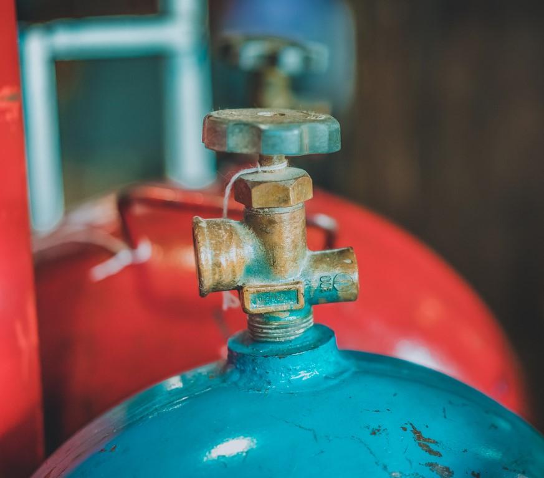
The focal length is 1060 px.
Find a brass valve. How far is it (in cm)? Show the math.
Pixel: (271, 224)
Edges: (263, 111), (280, 338)
Size in pixels = √((280 - 263)² + (338 - 111)²) = 228 px
Physical size ≈ 10.4 cm
Depth = focal length × physical size / size in pixels = 1060 × 10.4 / 228 = 48.4 cm
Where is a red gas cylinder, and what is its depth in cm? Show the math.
Pixel: (181, 331)
Edges: (38, 297), (487, 309)
Size in pixels = √((487 - 38)² + (309 - 297)²) = 449 px
Physical size ≈ 28.6 cm
Depth = focal length × physical size / size in pixels = 1060 × 28.6 / 449 = 67.5 cm
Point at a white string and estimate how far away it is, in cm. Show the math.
Pixel: (257, 168)
Edges: (224, 309), (257, 162)
Size in pixels = √((257 - 224)² + (309 - 162)²) = 151 px
Physical size ≈ 7.5 cm
Depth = focal length × physical size / size in pixels = 1060 × 7.5 / 151 = 52.6 cm
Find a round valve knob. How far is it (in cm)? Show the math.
Pixel: (270, 132)
Edges: (203, 129), (339, 134)
Size in pixels = √((339 - 203)² + (134 - 129)²) = 136 px
Physical size ≈ 5.9 cm
Depth = focal length × physical size / size in pixels = 1060 × 5.9 / 136 = 46.0 cm
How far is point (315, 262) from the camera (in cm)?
49.5
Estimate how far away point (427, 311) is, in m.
0.718
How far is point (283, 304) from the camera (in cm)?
48.5
